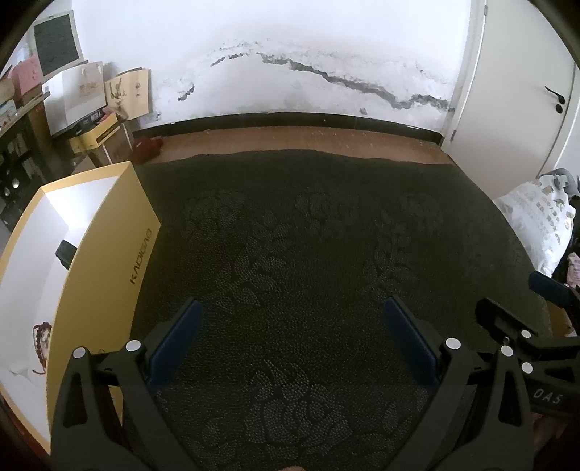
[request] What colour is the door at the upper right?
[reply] The door is white.
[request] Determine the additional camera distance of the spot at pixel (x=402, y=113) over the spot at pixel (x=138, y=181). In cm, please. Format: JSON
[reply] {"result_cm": 113}
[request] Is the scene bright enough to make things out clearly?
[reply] Yes, the scene is well lit and easy to make out.
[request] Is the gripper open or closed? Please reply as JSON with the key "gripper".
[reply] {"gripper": "open"}
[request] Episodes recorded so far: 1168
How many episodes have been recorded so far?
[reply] 1168 episodes
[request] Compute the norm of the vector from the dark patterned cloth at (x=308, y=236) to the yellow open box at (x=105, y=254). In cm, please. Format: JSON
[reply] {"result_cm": 23}
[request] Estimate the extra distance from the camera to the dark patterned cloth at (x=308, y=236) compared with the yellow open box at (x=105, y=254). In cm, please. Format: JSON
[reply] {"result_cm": 12}
